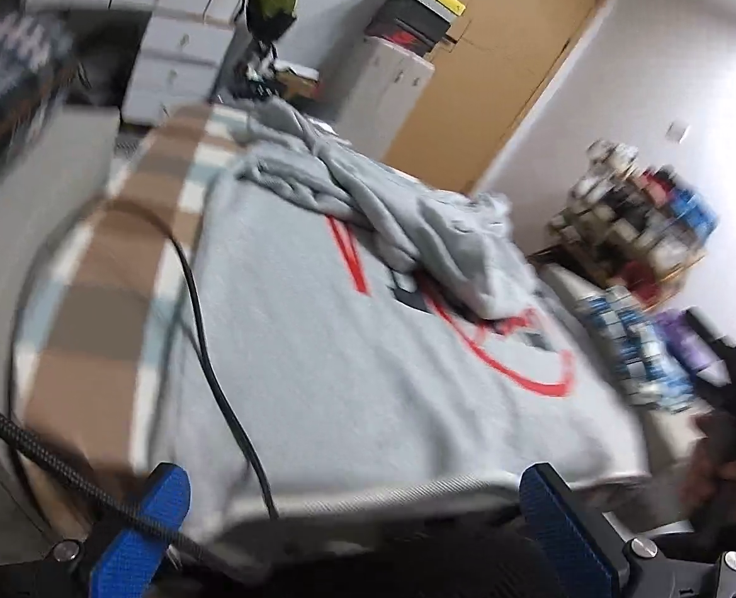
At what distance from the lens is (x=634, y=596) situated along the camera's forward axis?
44 mm

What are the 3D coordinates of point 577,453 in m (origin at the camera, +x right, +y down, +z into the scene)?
(0.199, 0.137, 0.311)

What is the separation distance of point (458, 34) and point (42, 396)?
89.83 inches

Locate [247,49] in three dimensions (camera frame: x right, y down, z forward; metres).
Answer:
(-0.428, -0.956, 1.214)

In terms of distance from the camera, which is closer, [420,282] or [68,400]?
[68,400]

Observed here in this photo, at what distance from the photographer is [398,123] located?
1537mm

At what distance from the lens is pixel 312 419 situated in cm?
21.0

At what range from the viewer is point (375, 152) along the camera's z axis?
161.2 centimetres

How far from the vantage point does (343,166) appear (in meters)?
0.451

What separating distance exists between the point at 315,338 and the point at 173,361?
0.317 feet

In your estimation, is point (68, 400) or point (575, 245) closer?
point (68, 400)

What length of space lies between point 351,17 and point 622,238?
155.3 centimetres

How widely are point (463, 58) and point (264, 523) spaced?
231.4 cm

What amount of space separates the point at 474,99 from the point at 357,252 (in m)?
2.157

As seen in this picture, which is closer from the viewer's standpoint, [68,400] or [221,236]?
[68,400]

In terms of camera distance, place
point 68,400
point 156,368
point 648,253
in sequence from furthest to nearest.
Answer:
point 648,253
point 156,368
point 68,400

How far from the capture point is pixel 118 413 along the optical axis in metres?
0.157

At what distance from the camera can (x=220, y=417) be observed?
184 millimetres

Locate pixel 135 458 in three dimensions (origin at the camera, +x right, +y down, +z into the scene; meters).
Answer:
(-0.107, 0.070, 0.146)

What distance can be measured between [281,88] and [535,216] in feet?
5.184

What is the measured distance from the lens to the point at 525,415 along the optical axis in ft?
1.022

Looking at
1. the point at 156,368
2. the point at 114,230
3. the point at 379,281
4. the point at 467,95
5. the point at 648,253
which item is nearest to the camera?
the point at 156,368

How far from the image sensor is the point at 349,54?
1486mm
